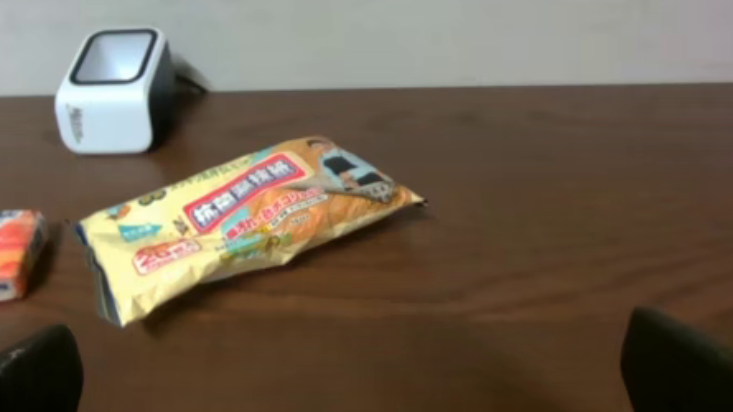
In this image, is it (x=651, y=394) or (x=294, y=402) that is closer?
(x=651, y=394)

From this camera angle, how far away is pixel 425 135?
1.682 feet

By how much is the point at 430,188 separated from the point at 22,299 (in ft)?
0.99

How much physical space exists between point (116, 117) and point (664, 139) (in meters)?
0.50

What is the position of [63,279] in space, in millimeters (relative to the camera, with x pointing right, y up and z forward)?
(-207, -50, 358)

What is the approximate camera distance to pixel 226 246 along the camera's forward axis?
12.69 inches

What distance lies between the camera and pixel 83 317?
12.97 inches

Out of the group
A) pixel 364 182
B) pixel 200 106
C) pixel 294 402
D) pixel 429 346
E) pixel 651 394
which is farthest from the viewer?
pixel 200 106

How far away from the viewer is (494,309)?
330 millimetres

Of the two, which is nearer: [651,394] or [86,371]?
[651,394]

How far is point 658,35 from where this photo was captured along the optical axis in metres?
0.56

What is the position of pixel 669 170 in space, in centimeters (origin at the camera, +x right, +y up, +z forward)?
(25.1, 3.0, 45.3)

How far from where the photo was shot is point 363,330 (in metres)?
0.32

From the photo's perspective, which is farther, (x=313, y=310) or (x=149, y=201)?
(x=149, y=201)

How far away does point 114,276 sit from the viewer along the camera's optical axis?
305mm

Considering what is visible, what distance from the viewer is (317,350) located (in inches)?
12.09

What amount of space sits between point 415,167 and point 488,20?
201 mm

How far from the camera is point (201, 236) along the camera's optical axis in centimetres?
33.5

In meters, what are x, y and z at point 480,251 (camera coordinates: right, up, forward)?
(0.078, -0.031, 0.375)

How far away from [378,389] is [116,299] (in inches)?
5.94

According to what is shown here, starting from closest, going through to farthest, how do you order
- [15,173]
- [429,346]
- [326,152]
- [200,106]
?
[429,346]
[326,152]
[15,173]
[200,106]

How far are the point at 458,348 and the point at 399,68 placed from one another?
0.36 metres

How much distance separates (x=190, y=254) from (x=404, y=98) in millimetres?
343
